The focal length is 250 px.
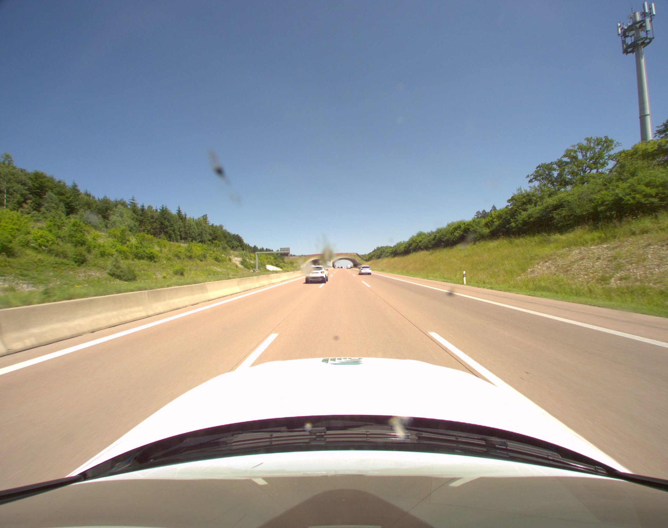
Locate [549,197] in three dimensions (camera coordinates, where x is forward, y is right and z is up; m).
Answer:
(24.23, 20.46, 6.17)

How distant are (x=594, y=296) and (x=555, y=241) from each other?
1138cm

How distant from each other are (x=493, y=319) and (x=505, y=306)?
99.2 inches

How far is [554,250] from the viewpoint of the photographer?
62.6 ft

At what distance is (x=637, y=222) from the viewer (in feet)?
50.5

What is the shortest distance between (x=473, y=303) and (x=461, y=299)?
93cm

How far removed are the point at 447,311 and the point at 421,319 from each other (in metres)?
1.44

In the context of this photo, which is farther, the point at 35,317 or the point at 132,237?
the point at 132,237

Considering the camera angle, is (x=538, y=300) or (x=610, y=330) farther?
(x=538, y=300)

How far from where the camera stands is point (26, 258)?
2717cm

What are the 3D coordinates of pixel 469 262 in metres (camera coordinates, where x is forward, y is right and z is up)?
(26.82, 14.01, 0.03)

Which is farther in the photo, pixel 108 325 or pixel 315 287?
pixel 315 287

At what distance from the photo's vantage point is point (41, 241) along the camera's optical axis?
30243mm

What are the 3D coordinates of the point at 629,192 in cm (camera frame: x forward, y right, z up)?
(1692, 1970, 467)

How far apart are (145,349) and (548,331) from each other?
8.30m

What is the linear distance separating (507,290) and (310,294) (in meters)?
11.0

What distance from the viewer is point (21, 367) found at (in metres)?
3.92

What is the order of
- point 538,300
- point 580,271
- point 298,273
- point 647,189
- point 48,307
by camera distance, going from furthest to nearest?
point 298,273 > point 647,189 > point 580,271 > point 538,300 > point 48,307

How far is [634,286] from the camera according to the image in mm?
10528

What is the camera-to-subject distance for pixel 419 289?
14740mm

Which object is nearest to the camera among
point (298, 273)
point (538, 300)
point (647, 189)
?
point (538, 300)

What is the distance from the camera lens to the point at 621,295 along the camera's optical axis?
10455mm

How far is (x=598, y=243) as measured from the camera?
16.6 metres
